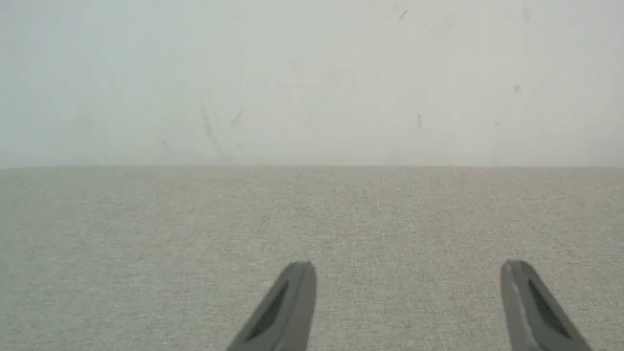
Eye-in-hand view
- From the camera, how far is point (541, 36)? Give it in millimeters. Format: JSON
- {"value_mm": 550}
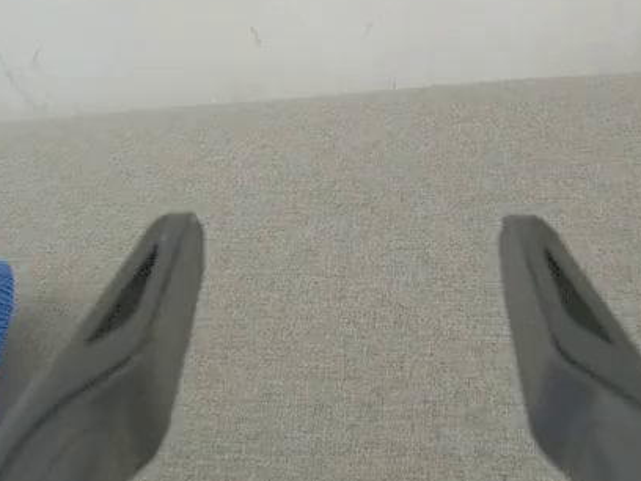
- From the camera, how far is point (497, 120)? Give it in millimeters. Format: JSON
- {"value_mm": 475}
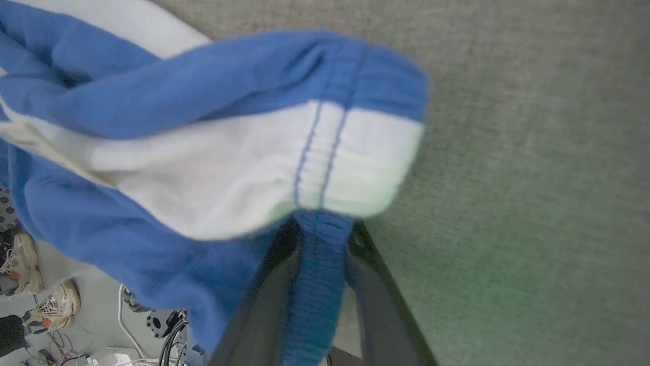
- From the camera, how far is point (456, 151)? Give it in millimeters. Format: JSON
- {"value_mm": 65}
